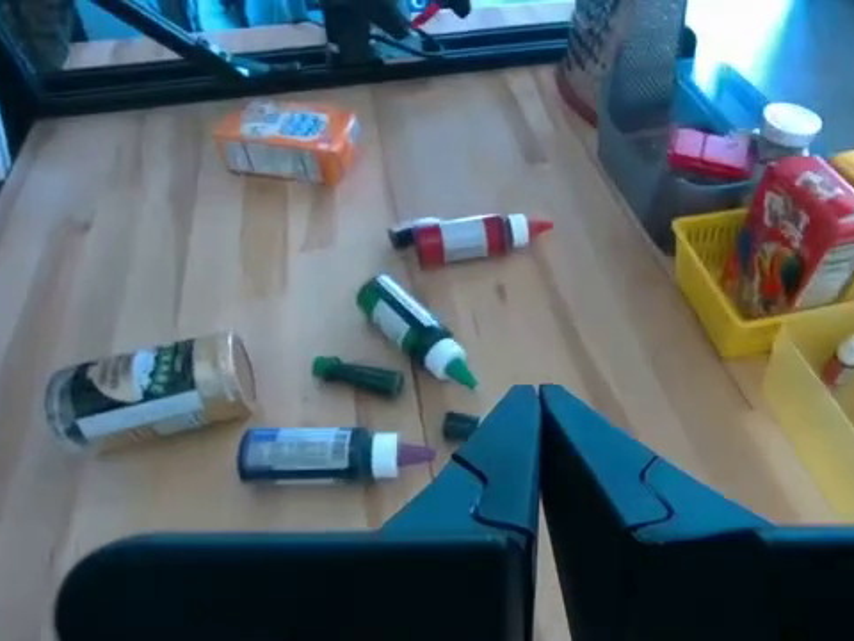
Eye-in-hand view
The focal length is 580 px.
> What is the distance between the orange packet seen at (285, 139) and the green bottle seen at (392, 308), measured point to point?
23.7 centimeters.
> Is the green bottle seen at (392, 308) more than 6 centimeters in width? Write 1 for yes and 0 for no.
0
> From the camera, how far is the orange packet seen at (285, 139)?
54.6 centimeters.
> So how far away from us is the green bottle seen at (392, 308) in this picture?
42.4 centimeters.
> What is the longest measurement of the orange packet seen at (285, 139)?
13.4 centimeters.
